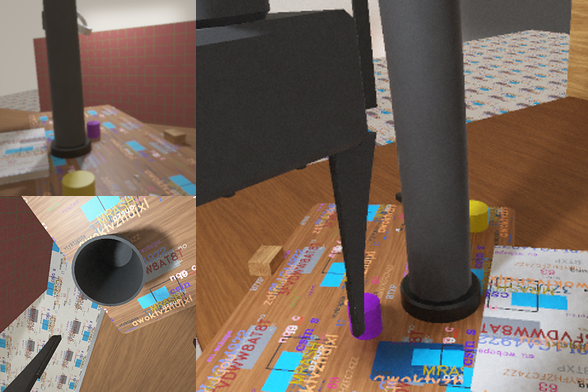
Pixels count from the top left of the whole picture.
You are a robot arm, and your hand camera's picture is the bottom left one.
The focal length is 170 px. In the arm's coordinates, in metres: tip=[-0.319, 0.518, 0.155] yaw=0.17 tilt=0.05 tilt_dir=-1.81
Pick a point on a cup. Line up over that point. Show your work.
Cup: at (109, 270)
Going straight down, the gripper lands at: (128, 296)
Error right in the picture ≈ -0.032 m
Error up in the picture ≈ 0.003 m
Picture right, in the arm's axes = (cos(yaw), sin(yaw)) = (cos(0.17), sin(0.17)) = (0.986, 0.169)
Picture up, in the arm's axes = (-sin(yaw), cos(yaw)) = (-0.169, 0.986)
Move = error right · picture right + error up · picture up = -0.032 · (0.986, 0.169) + 0.003 · (-0.169, 0.986) = (-0.032, -0.002) m
New position = tip + move = (-0.319, 0.518) + (-0.032, -0.002) = (-0.351, 0.516) m
Distance to move = √((-0.032)² + (-0.002)²) = 0.032 m
Lined up before the move (within 0.02 m)? 0.032 ≥ 0.02, so no
